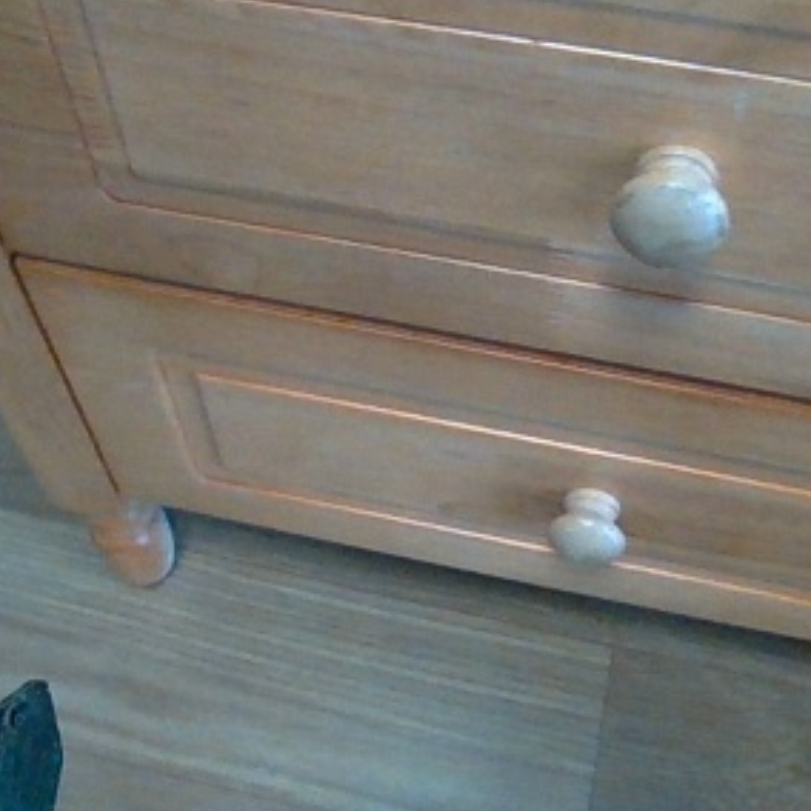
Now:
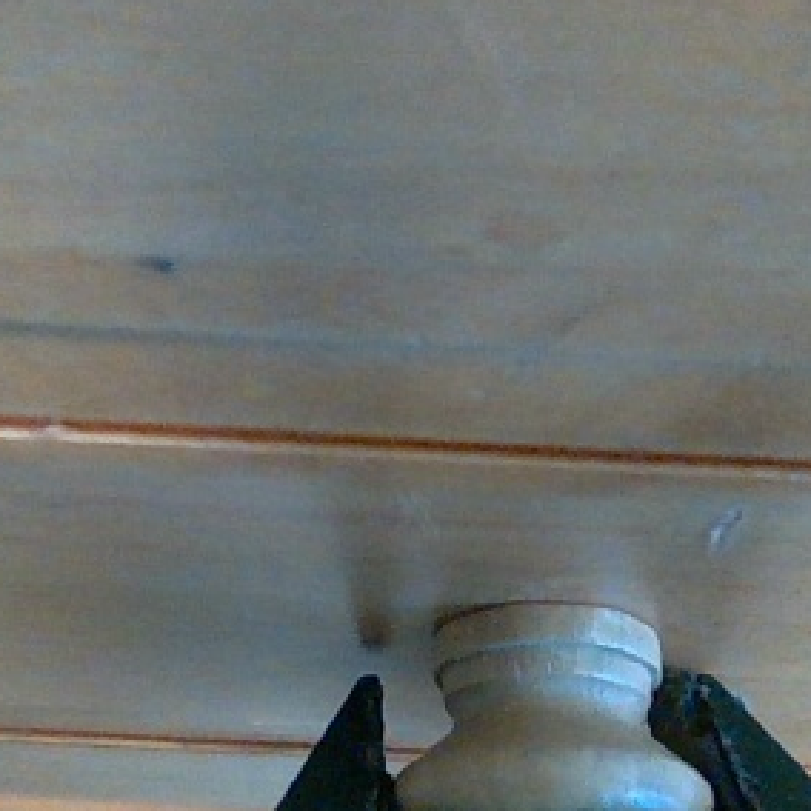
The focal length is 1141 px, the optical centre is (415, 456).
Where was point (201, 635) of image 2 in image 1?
[543, 150]
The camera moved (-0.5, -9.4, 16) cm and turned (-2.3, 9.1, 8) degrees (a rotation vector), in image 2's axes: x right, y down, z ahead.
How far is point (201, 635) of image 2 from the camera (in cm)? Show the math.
Match in image 1: (543, 150)
Lens distortion: small
With the camera's turn undone = (543, 150) rotated by (2.3, -9.1, -8) degrees = (315, 99)
Parallax in y = 99 - 635 = -536 px
Pixels from centre = 99 - 456 = -357 px
Depth = (focal length × move down - pixels from centre × move ahead) / parallax = (1141 × (-9.4) - (-357) × 16) / (-536) = (-10725.4 - (-5712)) / (-536) = -5013.4 / (-536) = 9.4 cm
